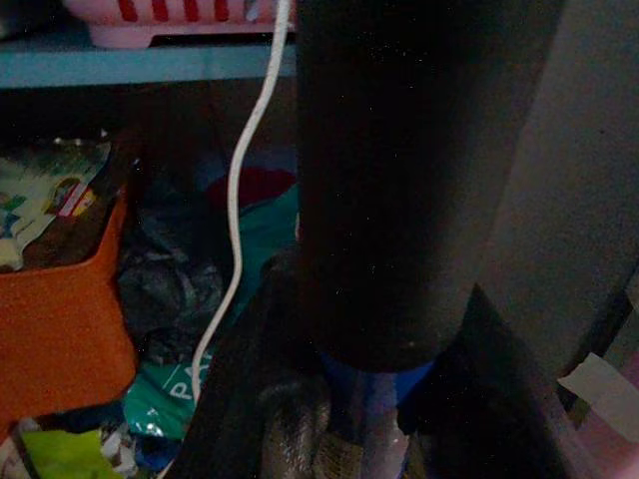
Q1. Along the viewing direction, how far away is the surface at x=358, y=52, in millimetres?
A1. Around 43 millimetres.

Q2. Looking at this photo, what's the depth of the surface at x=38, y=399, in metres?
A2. That's 0.415 metres.

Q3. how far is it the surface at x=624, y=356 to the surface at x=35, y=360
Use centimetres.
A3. Best guess: 49.5 centimetres.

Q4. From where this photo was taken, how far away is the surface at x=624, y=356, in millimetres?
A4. Roughly 292 millimetres.

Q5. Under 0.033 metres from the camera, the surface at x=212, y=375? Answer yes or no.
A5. No.

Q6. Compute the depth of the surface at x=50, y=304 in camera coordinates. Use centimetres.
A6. The surface at x=50, y=304 sits about 34.0 centimetres away.

